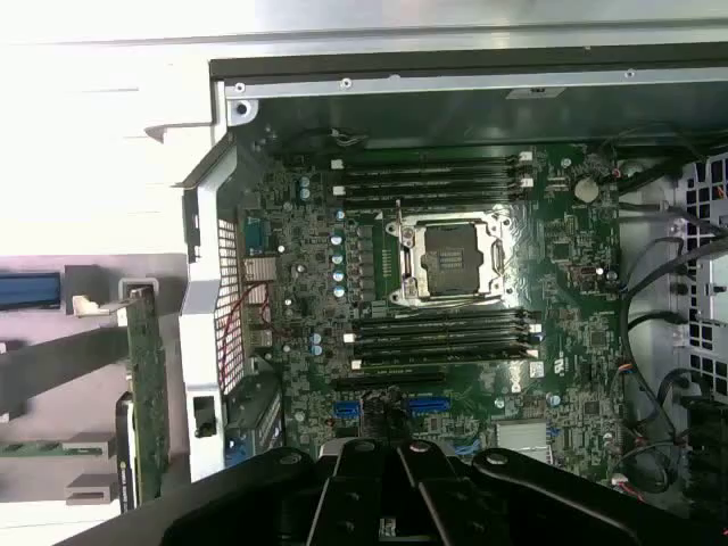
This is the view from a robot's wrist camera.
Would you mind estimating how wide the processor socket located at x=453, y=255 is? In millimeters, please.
Roughly 88 mm.
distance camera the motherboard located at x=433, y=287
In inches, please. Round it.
Roughly 14 in.
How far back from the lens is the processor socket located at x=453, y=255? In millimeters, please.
Roughly 361 mm.
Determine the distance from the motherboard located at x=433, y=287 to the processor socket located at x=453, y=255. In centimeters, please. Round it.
Roughly 3 cm.
